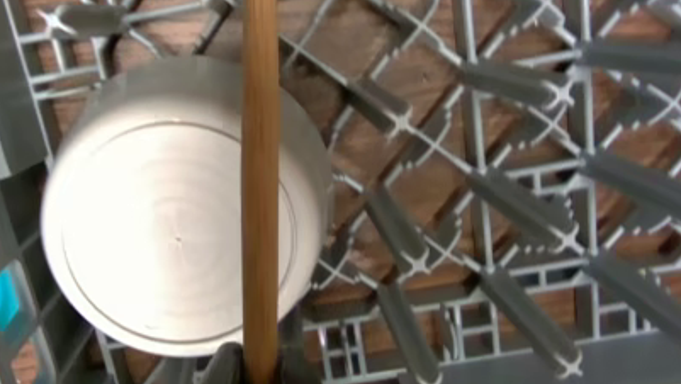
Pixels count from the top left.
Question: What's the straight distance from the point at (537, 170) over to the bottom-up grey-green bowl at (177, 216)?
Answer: Roughly 184 millimetres.

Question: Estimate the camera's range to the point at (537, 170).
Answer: I'd say 287 millimetres.

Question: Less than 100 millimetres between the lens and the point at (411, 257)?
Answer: no

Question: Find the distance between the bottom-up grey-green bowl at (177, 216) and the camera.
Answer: That's 184 millimetres.

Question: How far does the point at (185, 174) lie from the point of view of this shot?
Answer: 181 millimetres or so.

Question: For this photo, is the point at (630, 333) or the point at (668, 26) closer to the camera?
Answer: Going with the point at (668, 26).

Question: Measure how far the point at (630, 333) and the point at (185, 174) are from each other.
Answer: About 262 millimetres, straight-line.

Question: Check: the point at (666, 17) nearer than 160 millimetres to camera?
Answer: no

